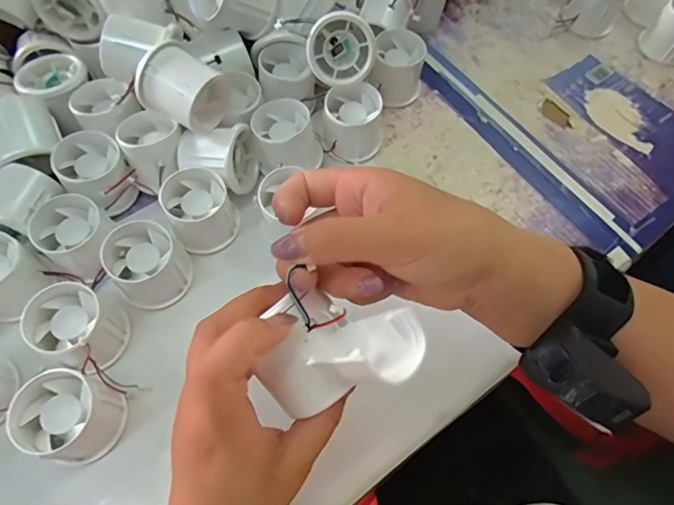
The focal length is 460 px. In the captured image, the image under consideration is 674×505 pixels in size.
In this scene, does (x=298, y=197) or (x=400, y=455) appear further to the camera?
(x=400, y=455)

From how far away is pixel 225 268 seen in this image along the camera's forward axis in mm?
390

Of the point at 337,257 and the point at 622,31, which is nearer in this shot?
the point at 337,257

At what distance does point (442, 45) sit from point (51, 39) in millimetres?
389

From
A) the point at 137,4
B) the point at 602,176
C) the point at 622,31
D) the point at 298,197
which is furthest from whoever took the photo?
the point at 622,31

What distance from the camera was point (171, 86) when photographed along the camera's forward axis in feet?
1.107

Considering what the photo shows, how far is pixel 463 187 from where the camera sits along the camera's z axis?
0.432m

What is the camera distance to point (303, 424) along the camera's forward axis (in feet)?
0.796

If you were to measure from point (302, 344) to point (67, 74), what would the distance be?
13.86 inches

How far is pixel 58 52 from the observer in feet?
1.373

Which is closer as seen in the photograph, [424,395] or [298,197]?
[298,197]

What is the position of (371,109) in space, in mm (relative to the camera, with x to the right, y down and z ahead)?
(31, -130, 416)

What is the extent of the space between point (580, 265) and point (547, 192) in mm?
217

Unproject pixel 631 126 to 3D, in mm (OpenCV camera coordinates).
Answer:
(306, -131, 477)

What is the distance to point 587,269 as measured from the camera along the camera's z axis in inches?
9.41

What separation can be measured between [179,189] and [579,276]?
0.293m

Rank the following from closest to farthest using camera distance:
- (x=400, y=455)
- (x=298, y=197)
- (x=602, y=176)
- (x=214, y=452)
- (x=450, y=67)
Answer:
(x=214, y=452) < (x=298, y=197) < (x=400, y=455) < (x=602, y=176) < (x=450, y=67)

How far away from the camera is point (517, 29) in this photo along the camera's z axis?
53.3cm

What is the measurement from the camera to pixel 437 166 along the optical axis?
43.8 cm

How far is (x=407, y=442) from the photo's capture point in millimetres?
330

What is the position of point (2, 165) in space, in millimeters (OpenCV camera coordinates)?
(-259, -67, 356)

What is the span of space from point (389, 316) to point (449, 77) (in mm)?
367

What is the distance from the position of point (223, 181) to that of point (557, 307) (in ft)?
0.847
